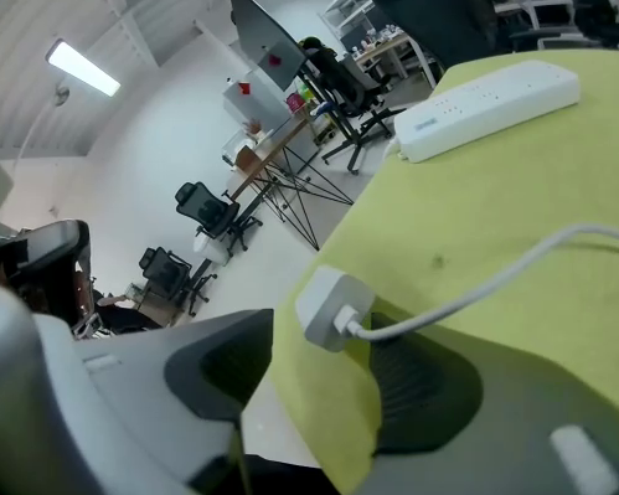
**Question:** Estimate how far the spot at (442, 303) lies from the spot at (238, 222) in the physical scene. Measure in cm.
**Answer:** 294.5 centimetres

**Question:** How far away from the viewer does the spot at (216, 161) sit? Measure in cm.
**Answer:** 248.0 centimetres

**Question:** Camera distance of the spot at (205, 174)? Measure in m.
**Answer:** 2.483 metres

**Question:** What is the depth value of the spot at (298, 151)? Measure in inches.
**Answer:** 96.2 inches

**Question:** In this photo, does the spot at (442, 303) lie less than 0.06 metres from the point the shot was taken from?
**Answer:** no

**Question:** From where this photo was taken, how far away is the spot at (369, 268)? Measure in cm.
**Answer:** 15.4 centimetres

